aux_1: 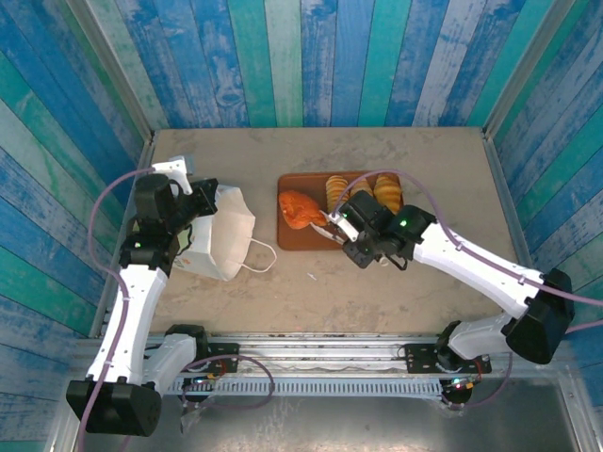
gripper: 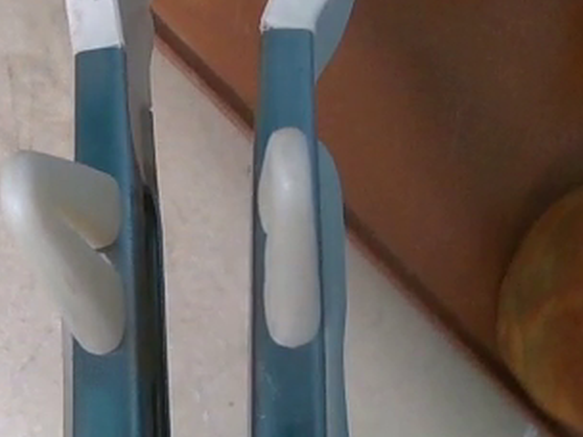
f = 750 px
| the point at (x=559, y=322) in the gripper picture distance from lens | 239 mm |
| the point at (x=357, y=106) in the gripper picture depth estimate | 256 mm |
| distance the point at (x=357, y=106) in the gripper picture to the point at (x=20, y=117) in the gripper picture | 111 mm |
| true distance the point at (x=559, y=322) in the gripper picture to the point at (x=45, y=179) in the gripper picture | 195 mm |
